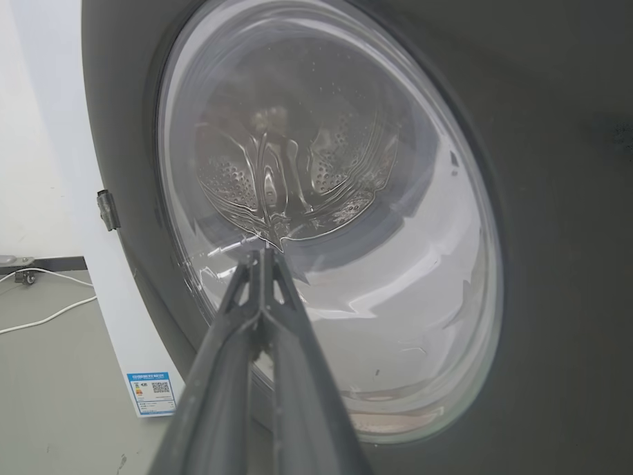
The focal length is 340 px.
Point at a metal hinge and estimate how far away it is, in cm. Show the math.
Position in the image: (106, 199)
Edge pixels: (102, 190), (112, 229)
Span in the image = sqrt((112 - 102)**2 + (229 - 190)**2) = 40 px
Physical span ~ 4.6 cm
Depth = focal length * physical span / span in the image = 340 * 4.6 / 40 = 39.1 cm
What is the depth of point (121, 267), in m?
0.460
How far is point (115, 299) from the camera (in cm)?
48.7
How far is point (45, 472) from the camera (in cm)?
56.3
